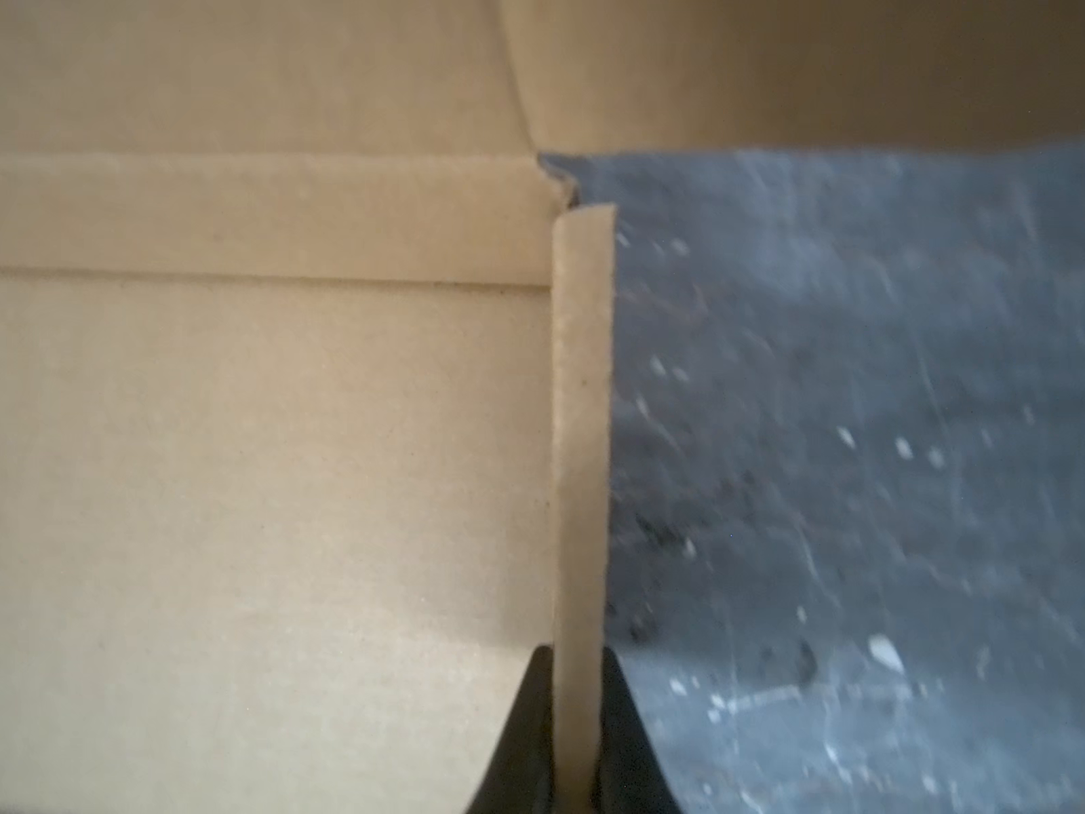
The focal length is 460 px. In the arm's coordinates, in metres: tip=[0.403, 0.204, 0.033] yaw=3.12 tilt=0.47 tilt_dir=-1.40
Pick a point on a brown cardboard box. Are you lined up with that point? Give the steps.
Brown cardboard box: at (280, 481)
Spot straight below the gripper: (576, 624)
Offset right in the image ~ -0.074 m
Offset up in the image ~ 0.033 m
Image right, in the arm's axes = (cos(yaw), sin(yaw)) = (cos(3.12), sin(3.12)) = (-1.000, 0.022)
Image up, in the arm's axes = (-sin(yaw), cos(yaw)) = (-0.022, -1.000)
Move = offset right * image right + offset up * image up = -0.074 * (-1.000, 0.022) + 0.033 * (-0.022, -1.000) = (0.073, -0.035) m
New position = tip + move = (0.403, 0.204) + (0.073, -0.035) = (0.476, 0.169) m
Length of the move = sqrt(0.073**2 + (-0.035)**2) = 0.081 m
Lined up (within 0.02 m)? 0.081 >= 0.02, so no
